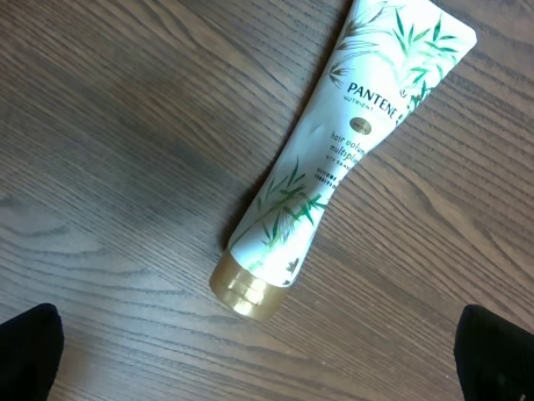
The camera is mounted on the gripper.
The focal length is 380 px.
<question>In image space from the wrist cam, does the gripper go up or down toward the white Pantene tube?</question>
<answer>up</answer>
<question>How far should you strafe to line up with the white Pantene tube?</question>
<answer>85 mm right</answer>
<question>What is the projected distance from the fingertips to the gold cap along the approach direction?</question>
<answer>roughly 104 mm</answer>
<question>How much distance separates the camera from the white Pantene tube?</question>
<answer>roughly 207 mm</answer>
